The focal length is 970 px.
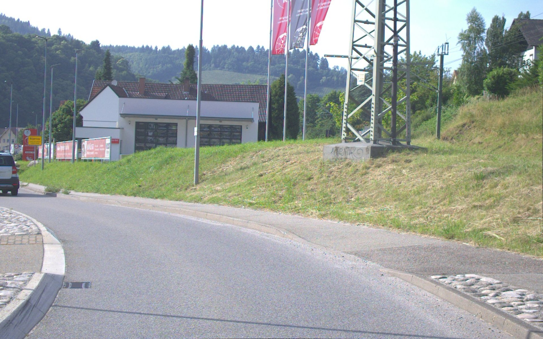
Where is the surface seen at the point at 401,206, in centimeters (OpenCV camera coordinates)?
(267, 80, 1961)

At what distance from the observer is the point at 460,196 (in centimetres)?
1826

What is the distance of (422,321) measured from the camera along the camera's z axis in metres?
8.54

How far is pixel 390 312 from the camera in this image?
355 inches

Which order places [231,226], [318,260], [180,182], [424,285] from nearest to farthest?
[424,285] → [318,260] → [231,226] → [180,182]

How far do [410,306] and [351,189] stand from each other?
13312mm

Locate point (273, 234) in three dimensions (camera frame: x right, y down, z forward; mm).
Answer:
(78, 1230, 17445)

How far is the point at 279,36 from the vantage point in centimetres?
4020

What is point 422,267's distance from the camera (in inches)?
471

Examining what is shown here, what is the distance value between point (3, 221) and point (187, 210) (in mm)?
7354

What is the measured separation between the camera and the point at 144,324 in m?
8.31

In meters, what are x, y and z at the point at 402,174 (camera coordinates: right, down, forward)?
(3.09, 0.19, 22.50)

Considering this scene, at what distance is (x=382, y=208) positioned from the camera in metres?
19.6

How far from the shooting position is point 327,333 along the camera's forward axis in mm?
8000

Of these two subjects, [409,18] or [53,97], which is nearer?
[409,18]

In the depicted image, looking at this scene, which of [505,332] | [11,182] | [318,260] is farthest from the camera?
[11,182]

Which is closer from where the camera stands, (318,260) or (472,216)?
(318,260)

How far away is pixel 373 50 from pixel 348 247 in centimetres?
1112

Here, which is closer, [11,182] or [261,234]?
[261,234]

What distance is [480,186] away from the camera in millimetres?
18512

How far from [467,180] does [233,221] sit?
16.2 ft

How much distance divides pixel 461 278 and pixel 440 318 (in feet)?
6.28

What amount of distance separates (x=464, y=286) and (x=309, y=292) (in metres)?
1.60
